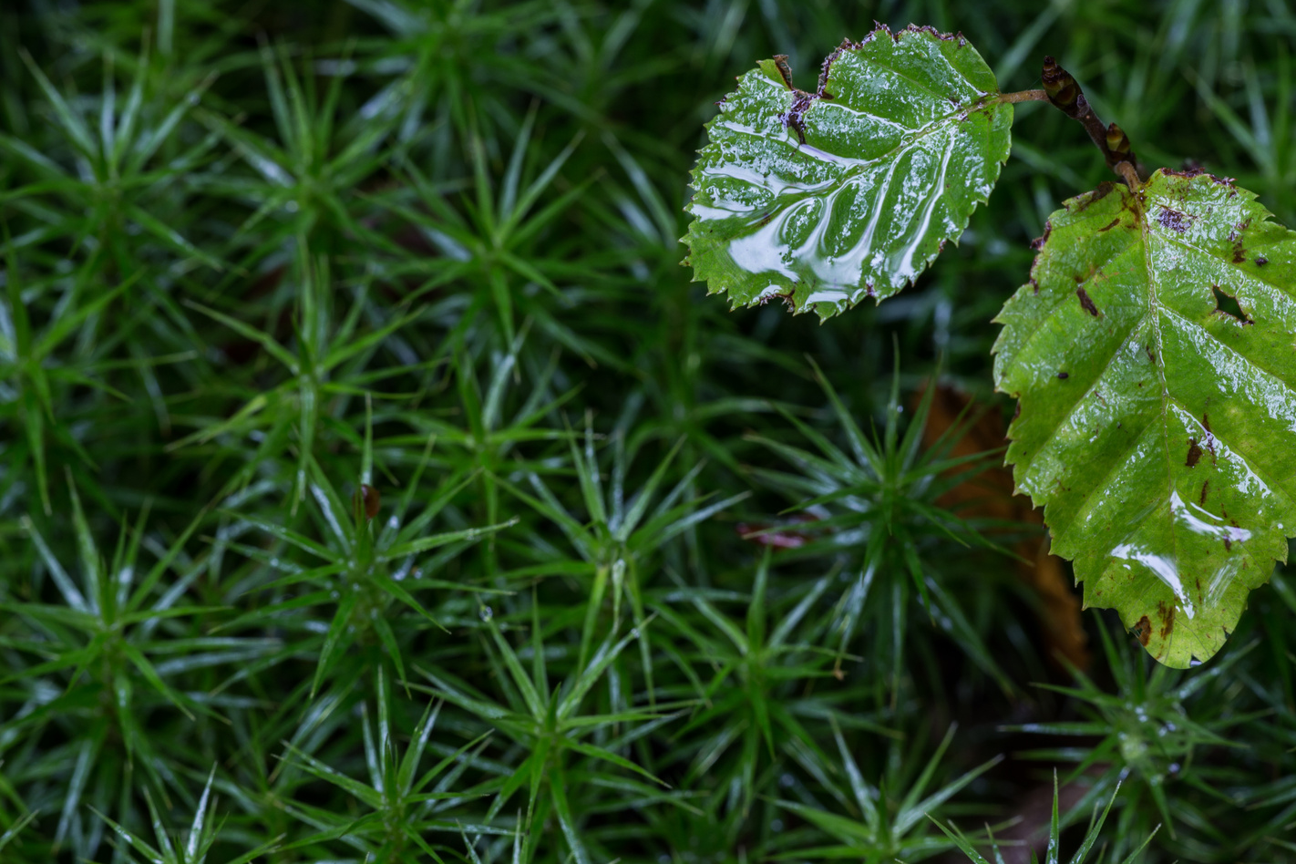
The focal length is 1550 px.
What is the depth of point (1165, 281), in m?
0.15
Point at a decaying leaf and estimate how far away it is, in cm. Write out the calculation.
Position in the image: (1009, 507)
Endpoints: (935, 383), (1085, 666)
Apparent size = √((1085 - 935)² + (666 - 383)²) = 320 px
True size ≈ 4.0 cm
Distance from the camera = focal length · true size / apparent size = 1550 · 4.0 / 320 = 19.4 cm
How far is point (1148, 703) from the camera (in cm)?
16.7
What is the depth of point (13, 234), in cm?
20.3
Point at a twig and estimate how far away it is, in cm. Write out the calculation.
Position in the image: (1091, 123)
Endpoints: (1043, 66), (1142, 181)
Apparent size = √((1142 - 1043)² + (181 - 66)²) = 152 px
True size ≈ 1.5 cm
Distance from the camera = focal length · true size / apparent size = 1550 · 1.5 / 152 = 15.3 cm
